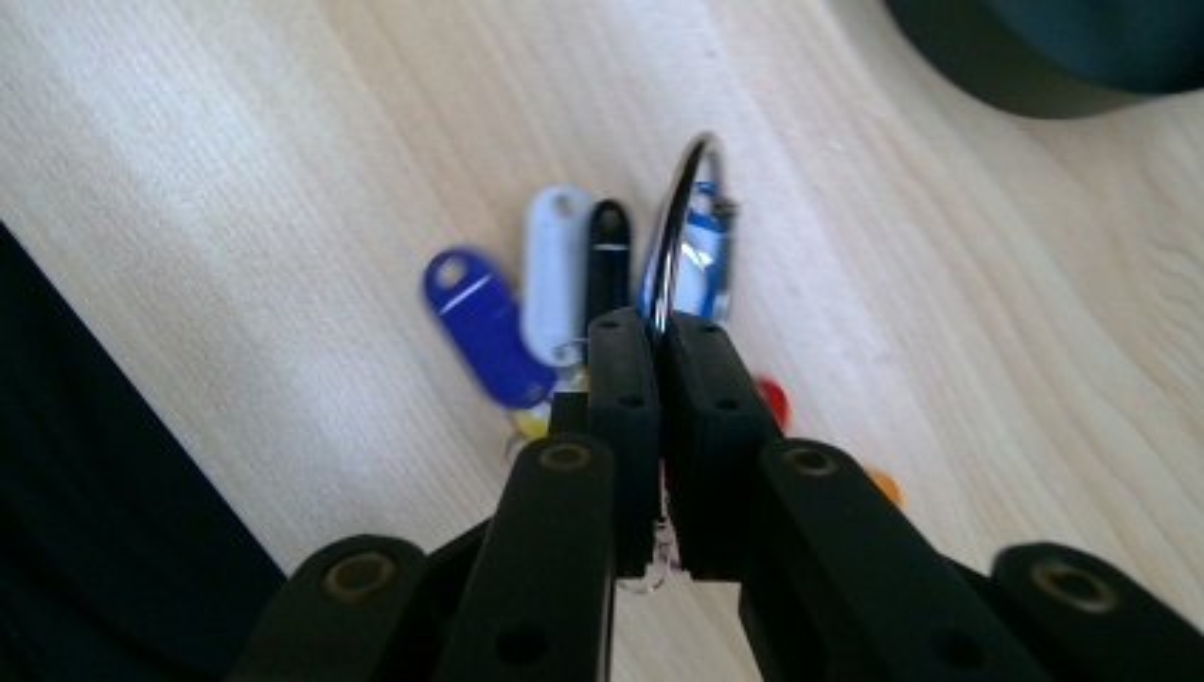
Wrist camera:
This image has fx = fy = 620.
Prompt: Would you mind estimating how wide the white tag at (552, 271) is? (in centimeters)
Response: 1.6 centimeters

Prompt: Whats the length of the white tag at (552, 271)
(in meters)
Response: 0.047 meters

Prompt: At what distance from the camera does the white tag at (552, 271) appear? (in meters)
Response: 0.158 meters

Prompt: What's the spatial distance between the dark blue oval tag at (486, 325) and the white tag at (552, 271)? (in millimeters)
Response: 22 millimeters

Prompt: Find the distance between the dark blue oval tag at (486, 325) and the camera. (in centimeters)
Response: 16.0 centimeters

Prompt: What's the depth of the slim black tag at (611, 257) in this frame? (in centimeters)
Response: 15.7 centimeters

